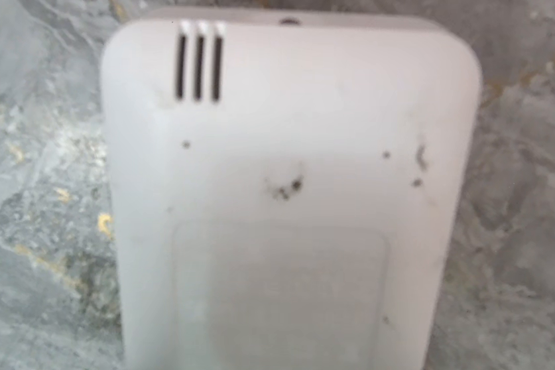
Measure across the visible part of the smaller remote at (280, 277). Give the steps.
True span ~ 5.1 cm
Edges: (118, 277), (441, 277)
Span in pixels = 441 - 118 = 323 px
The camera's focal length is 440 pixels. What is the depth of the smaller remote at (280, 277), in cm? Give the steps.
Distance from the camera = focal length * true span / span in pixels = 440 * 5.1 / 323 = 6.9 cm
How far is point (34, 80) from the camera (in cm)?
8.9
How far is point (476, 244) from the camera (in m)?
0.093
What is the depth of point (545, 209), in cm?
8.9
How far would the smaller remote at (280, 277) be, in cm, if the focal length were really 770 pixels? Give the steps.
Distance from the camera = focal length * true span / span in pixels = 770 * 5.1 / 323 = 12.2 cm
